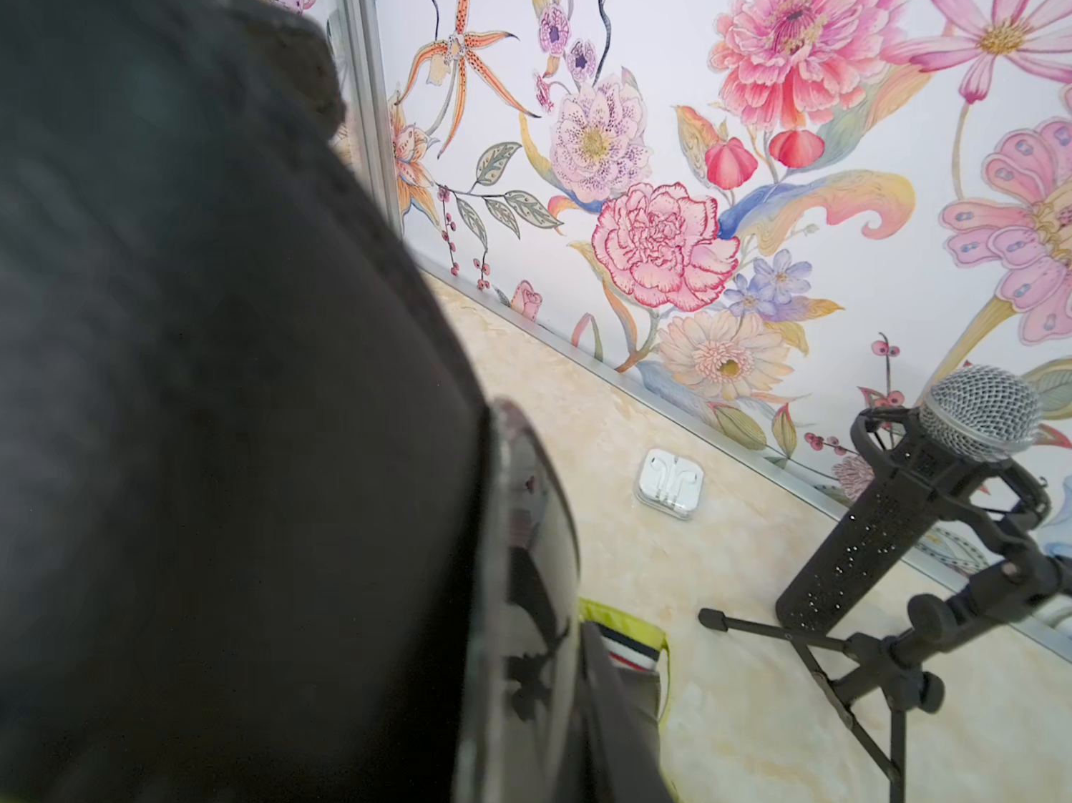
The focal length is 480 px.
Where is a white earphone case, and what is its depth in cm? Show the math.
Location: (668, 483)
Edge pixels: (639, 472), (701, 495)
Size in the image = √((701 - 639)² + (495 - 472)²) = 66 px
Physical size ≈ 6.1 cm
Depth = focal length · physical size / size in the image = 480 · 6.1 / 66 = 44.4 cm
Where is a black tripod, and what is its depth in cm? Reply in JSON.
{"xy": [935, 626], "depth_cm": 24.8}
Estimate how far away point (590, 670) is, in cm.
7.1
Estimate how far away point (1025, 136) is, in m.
0.30
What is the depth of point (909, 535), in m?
0.30
